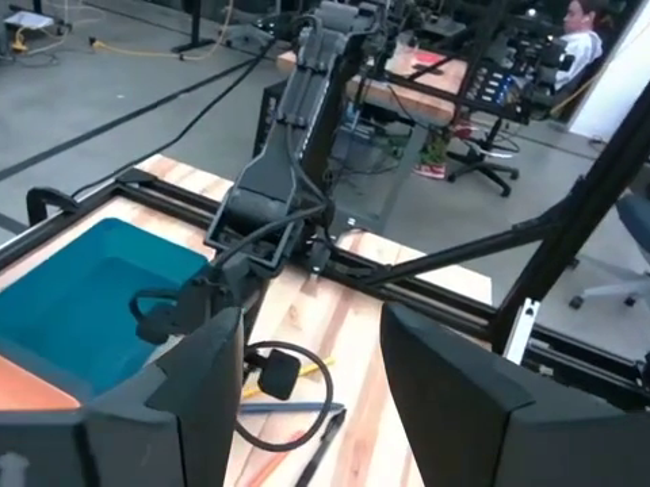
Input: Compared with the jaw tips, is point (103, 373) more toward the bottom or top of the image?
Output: Bottom
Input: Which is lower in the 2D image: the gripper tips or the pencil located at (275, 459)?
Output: The pencil located at (275, 459)
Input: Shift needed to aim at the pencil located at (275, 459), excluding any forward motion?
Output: Left: 0.5 centimeters / down: 34.1 centimeters
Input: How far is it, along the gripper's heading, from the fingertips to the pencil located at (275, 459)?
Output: 28.9 centimeters
